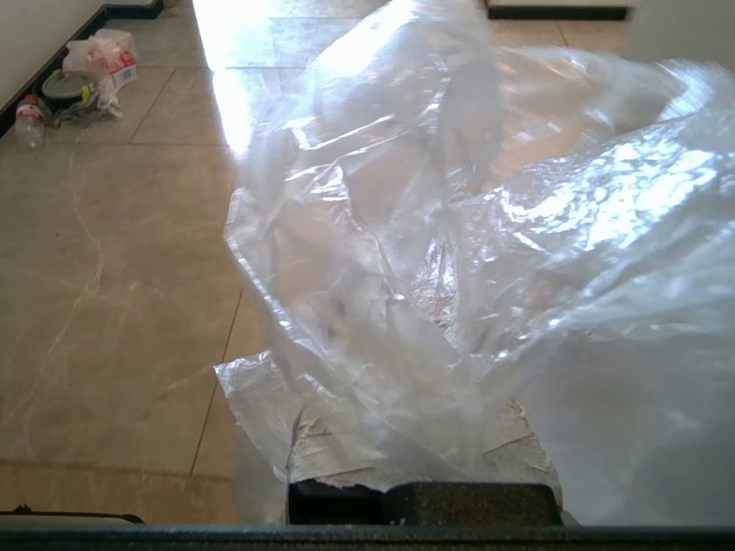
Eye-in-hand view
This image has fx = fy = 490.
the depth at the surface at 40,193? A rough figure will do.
Approximately 44 inches.

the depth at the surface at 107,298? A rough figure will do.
Approximately 36 inches.

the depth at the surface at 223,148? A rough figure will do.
Approximately 49 inches.

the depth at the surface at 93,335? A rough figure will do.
Approximately 34 inches.

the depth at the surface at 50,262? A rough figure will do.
Approximately 39 inches.

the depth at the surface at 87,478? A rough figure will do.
Approximately 27 inches.

